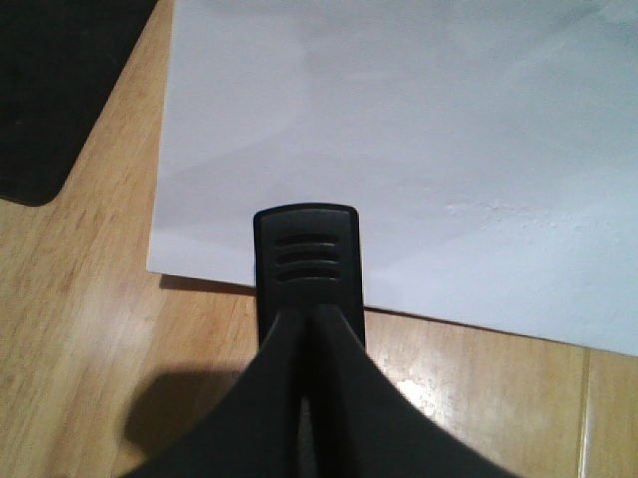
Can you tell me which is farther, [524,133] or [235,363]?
[524,133]

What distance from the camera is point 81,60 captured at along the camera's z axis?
290 millimetres

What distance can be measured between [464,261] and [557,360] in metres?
0.06

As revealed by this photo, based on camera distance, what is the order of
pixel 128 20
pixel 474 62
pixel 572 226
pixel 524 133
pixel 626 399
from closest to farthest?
1. pixel 626 399
2. pixel 572 226
3. pixel 524 133
4. pixel 474 62
5. pixel 128 20

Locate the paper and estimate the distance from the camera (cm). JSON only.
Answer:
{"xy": [420, 138], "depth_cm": 25.9}

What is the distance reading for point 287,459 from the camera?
0.201ft

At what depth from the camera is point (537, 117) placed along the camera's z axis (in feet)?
0.85

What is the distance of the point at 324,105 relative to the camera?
273 mm

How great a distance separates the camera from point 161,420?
0.711 ft

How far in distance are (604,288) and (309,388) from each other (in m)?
0.18

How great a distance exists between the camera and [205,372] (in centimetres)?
22.2

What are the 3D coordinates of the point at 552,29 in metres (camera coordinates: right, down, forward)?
(0.146, -0.112, 0.289)

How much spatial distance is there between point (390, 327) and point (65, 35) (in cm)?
25.4

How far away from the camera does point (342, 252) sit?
145 mm

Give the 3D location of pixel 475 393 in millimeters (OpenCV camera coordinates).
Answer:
(72, 74, 209)

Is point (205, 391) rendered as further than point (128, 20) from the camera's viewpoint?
No

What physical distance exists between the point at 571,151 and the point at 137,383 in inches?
9.41

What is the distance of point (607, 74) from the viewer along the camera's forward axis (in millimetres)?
271
